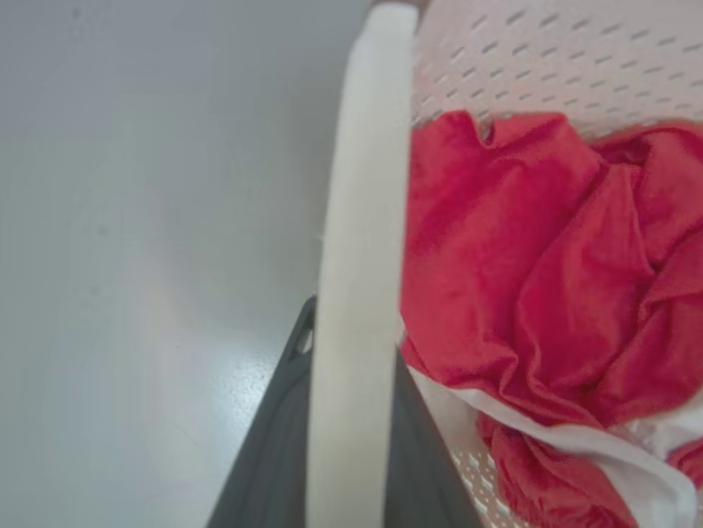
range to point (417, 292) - 18.1 cm
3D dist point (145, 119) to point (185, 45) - 4.7 cm
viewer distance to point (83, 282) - 20.0 cm
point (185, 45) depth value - 20.0 cm
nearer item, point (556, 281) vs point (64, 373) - point (556, 281)
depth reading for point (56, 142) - 19.4 cm
